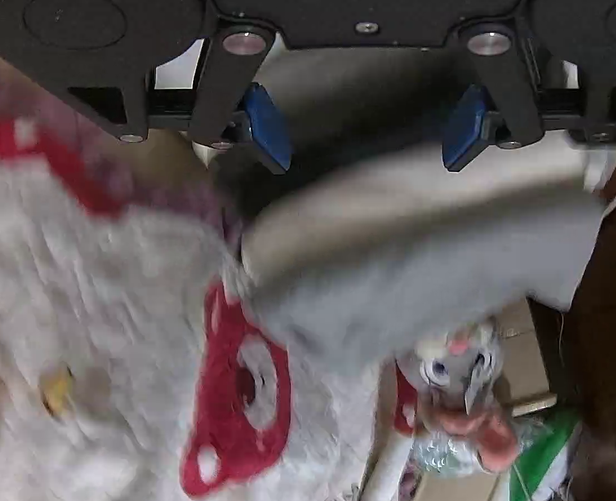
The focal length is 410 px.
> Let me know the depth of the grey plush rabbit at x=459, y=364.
Approximately 0.651 metres.
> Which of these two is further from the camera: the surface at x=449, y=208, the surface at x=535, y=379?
Probably the surface at x=535, y=379.
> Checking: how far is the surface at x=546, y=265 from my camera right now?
Estimated at 0.287 metres.
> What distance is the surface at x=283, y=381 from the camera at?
The depth is 0.535 metres.
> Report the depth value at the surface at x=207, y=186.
It's 0.468 metres away.
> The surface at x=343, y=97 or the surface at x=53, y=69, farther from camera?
Probably the surface at x=343, y=97.
